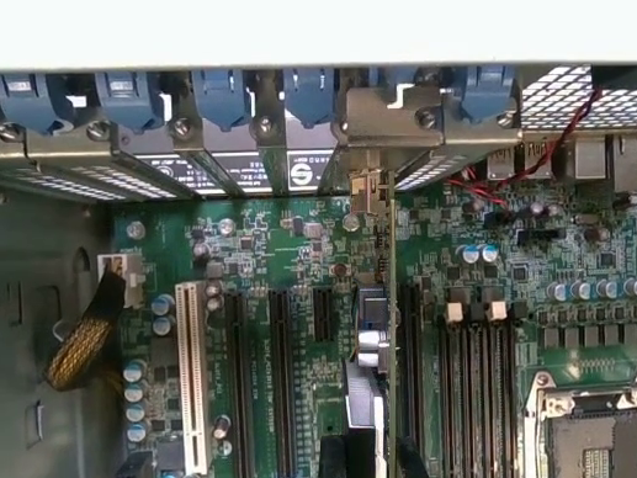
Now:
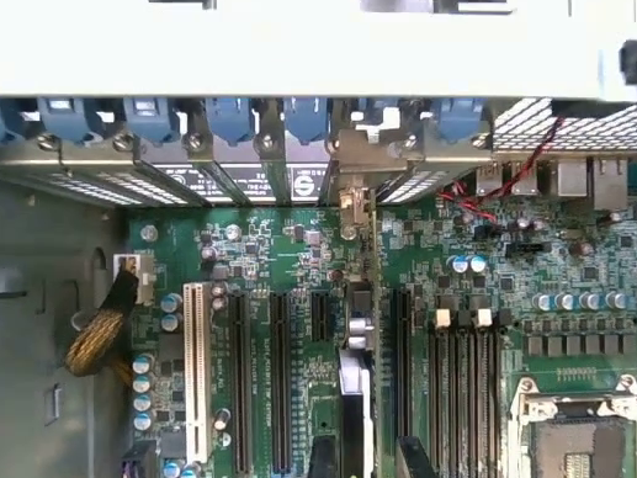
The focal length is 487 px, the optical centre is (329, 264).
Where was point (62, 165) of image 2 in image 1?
[28, 158]
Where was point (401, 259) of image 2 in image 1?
[407, 250]
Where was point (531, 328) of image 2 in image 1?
[546, 319]
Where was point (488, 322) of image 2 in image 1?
[503, 315]
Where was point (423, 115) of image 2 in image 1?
[442, 91]
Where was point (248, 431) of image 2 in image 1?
[250, 439]
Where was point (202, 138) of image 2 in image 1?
[190, 124]
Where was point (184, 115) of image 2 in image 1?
[168, 97]
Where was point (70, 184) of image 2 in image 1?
[42, 179]
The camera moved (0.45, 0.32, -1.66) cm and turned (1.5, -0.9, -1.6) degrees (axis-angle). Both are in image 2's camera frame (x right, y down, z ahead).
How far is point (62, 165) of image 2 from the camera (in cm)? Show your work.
Same point in image 1: (28, 158)
Lens distortion: small
Without the rotation = (28, 158) rotated by (-1.5, 0.9, 1.6) degrees = (43, 164)
Disparity in x = 43 - 62 = -19 px
Pixels from centre = 43 - 329 = -286 px
Depth = (focal length * move right - pixels from centre * move ahead) / disparity = (487 * 0.45 - (-286) * (-1.66)) / (-19) = (219.15 - 474.76) / (-19) = -255.61 / (-19) = 13.5 cm
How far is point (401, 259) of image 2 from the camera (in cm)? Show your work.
Same point in image 1: (407, 250)
Lens distortion: small
Without the rotation = (407, 250) rotated by (-1.5, 0.9, 1.6) degrees = (415, 265)
Disparity in x = 415 - 401 = 14 px
Pixels from centre = 415 - 329 = 86 px
Depth = (focal length * move right - pixels from centre * move ahead) / disparity = (487 * 0.45 - 86 * (-1.66)) / 14 = (219.15 - (-142.76)) / 14 = 361.91 / 14 = 25.9 cm
